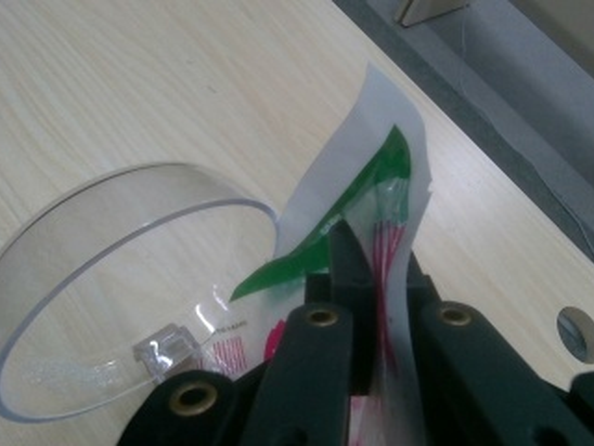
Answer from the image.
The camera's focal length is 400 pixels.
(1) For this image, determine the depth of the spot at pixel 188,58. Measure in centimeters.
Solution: About 35.0 cm.
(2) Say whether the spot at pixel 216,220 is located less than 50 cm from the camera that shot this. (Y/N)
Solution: Y.
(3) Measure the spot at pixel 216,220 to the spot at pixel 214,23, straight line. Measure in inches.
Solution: About 8.1 in.
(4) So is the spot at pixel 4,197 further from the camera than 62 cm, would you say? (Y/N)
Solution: N.
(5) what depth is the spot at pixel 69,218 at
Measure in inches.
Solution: About 3.3 in.
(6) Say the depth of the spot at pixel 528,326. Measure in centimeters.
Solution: About 31.9 cm.
